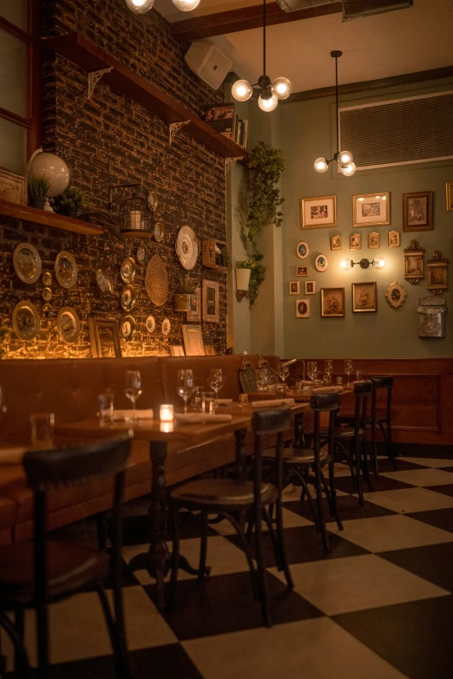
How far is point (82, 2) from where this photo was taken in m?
5.01

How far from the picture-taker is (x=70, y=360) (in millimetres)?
4043

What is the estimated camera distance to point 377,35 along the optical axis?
6.86 meters

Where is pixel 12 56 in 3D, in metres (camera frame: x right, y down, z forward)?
(-1.56, -2.06, 4.48)

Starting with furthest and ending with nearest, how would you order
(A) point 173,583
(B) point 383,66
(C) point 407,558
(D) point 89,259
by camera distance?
(B) point 383,66 > (D) point 89,259 > (C) point 407,558 > (A) point 173,583

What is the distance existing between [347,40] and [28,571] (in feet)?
22.6

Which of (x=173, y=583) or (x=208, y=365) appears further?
(x=208, y=365)

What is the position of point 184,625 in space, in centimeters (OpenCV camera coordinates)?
(-17, 117, 252)

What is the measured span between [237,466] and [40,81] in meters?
3.35

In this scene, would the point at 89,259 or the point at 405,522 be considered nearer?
the point at 405,522

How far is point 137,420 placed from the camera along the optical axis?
285cm

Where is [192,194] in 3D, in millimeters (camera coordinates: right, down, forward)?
(-375, -1584, 6719)

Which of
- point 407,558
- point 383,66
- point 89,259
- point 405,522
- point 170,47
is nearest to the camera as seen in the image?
point 407,558

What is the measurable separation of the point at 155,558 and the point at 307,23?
593 cm

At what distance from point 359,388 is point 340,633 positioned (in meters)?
2.41

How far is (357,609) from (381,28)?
20.3 ft

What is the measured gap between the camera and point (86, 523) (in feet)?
12.8

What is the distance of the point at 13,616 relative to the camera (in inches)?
103

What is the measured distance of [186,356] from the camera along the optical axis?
5.45 metres

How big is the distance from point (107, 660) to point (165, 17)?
607 centimetres

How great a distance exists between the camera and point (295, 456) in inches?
145

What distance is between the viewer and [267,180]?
26.3 ft

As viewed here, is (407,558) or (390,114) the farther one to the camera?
(390,114)
